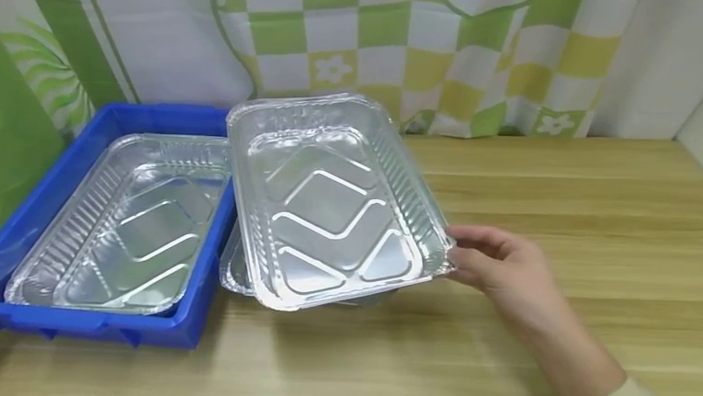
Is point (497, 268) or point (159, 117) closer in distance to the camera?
point (497, 268)

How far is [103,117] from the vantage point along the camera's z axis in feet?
2.107

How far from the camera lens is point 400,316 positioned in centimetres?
52.4

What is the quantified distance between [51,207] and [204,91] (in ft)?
0.941

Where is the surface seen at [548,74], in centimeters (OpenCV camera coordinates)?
(30.8, -21.4, 69.0)

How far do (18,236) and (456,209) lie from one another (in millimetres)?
547

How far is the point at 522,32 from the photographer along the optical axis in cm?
62.6

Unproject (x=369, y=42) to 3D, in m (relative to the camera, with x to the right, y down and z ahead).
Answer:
(0.025, -0.243, 0.613)

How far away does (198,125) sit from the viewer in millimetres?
662

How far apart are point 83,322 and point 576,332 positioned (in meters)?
0.443

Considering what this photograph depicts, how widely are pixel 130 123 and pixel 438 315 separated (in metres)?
0.542

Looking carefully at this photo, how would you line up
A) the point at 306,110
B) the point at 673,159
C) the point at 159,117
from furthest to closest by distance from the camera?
the point at 673,159 → the point at 159,117 → the point at 306,110

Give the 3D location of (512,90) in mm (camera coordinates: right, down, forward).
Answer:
(261, -194, 719)

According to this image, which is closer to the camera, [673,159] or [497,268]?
[497,268]

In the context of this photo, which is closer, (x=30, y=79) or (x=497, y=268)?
(x=497, y=268)

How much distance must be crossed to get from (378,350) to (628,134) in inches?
23.41

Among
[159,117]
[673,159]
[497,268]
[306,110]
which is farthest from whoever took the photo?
[673,159]

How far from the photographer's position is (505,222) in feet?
2.046

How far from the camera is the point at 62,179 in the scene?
0.567 m

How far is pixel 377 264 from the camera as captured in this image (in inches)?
19.35

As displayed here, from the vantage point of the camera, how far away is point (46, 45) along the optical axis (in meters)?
0.636

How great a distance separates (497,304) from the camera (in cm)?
40.4

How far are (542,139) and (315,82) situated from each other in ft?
1.281
